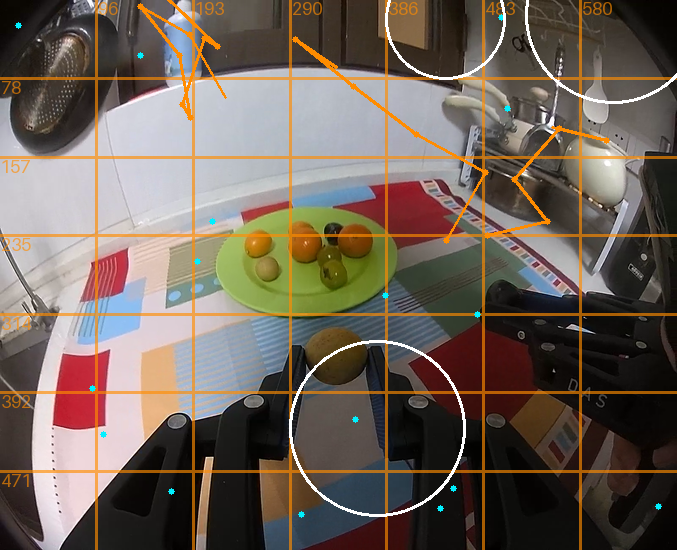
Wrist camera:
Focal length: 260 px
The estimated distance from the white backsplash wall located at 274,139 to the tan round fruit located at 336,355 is 15 inches.
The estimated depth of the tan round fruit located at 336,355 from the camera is 4 inches.
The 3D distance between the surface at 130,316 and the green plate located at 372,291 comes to 11 inches.
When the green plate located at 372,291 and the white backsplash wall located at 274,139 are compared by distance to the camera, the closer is the green plate.
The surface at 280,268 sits 12 inches from the camera.
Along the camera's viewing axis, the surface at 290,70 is 11 inches out.
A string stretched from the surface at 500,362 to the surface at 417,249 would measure 7 inches.
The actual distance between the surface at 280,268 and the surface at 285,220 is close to 4 inches.
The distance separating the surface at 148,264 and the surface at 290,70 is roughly 14 inches.
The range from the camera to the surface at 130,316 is 9 inches.
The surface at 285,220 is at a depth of 14 inches.
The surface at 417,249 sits 13 inches from the camera.
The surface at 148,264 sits 12 inches from the camera.
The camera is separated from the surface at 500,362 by 8 inches.
